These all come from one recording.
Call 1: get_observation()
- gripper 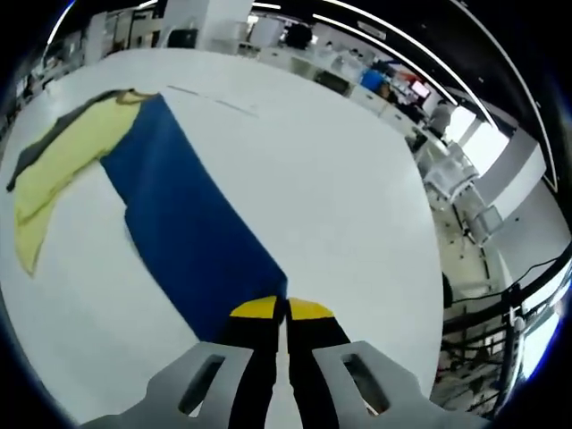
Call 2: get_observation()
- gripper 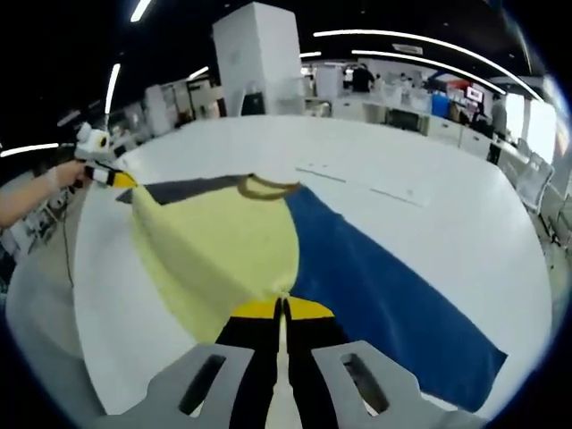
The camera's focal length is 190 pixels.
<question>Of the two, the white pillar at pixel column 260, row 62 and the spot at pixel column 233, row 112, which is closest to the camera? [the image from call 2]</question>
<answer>the spot at pixel column 233, row 112</answer>
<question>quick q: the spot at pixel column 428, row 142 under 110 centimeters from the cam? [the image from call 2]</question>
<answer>yes</answer>
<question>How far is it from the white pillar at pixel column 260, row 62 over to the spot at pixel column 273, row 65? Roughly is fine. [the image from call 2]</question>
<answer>24 centimeters</answer>
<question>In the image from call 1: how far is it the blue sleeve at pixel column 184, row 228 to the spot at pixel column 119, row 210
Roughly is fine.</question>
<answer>8 centimeters</answer>
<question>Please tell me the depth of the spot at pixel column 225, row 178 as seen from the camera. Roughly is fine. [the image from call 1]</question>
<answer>22 centimeters</answer>
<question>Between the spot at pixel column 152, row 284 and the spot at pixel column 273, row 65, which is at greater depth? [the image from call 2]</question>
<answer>the spot at pixel column 273, row 65</answer>
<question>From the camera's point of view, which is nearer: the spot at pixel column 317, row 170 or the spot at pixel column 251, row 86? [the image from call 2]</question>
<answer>the spot at pixel column 317, row 170</answer>
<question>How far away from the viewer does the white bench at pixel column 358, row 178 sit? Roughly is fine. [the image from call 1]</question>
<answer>31 centimeters</answer>
